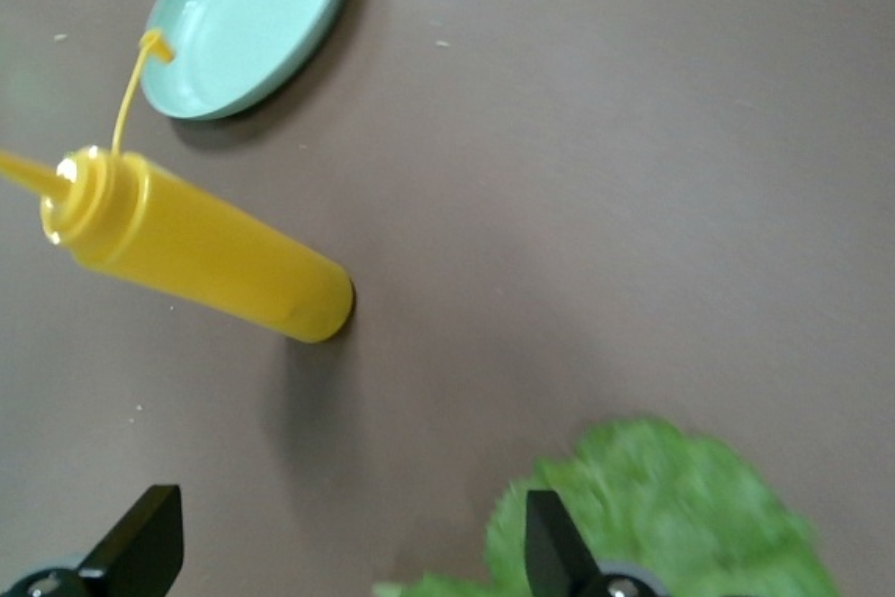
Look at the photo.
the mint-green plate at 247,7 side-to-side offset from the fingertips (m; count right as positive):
-0.103
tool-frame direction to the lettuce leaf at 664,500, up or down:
down
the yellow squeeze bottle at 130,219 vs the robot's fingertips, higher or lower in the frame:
higher
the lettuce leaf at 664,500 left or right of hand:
right
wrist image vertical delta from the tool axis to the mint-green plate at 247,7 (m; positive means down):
-0.237
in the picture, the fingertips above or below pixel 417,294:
below
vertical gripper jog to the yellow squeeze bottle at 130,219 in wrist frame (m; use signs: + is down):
-0.076
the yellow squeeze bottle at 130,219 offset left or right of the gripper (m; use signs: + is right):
-0.086
